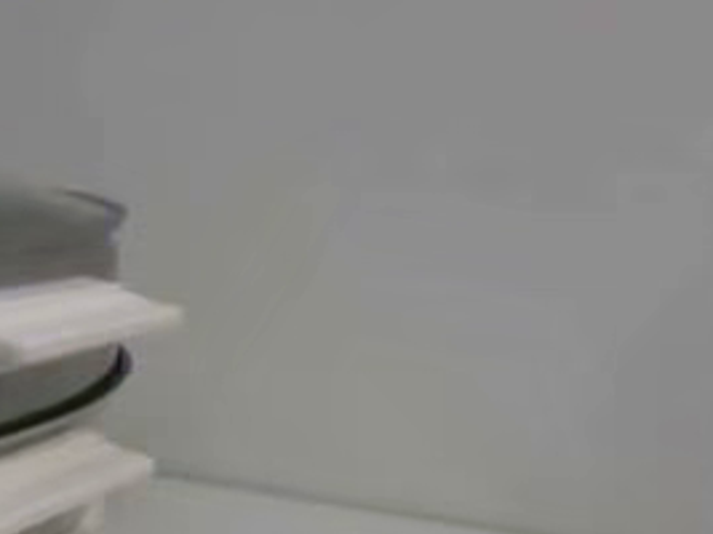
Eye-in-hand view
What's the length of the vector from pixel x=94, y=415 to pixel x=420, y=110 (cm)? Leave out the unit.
31.1

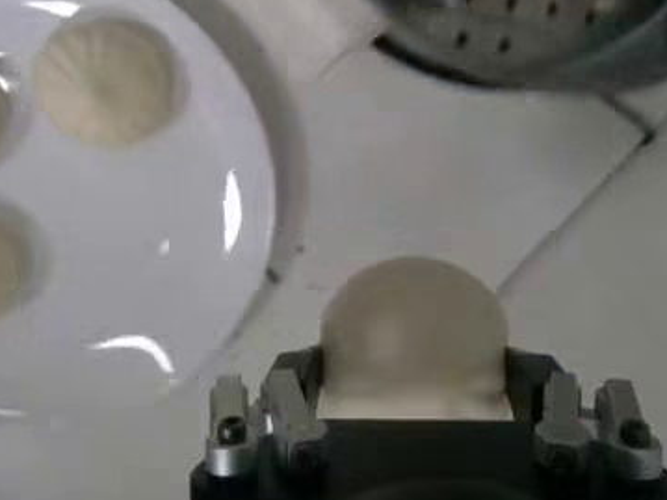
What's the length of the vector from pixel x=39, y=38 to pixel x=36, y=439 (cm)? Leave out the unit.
30.3

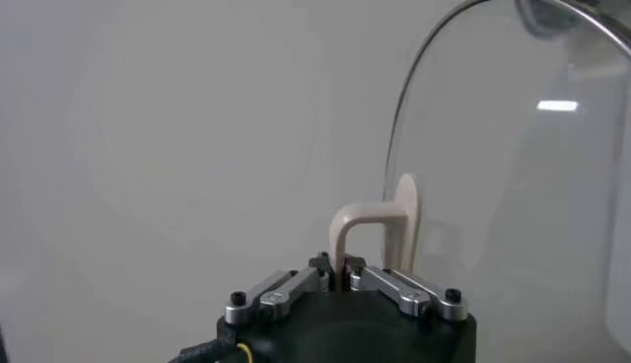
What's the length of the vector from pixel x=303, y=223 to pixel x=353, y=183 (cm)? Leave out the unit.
13.2

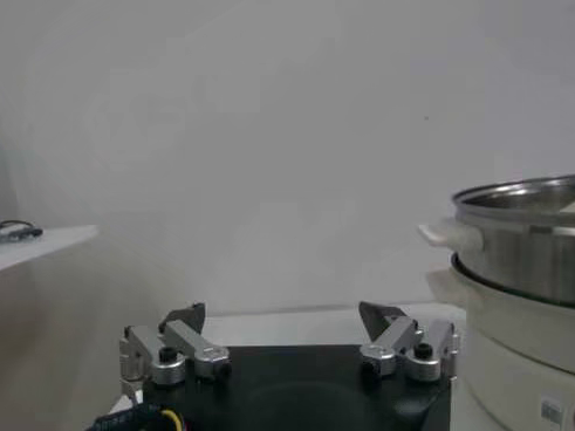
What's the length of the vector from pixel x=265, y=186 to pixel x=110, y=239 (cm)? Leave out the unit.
32.8

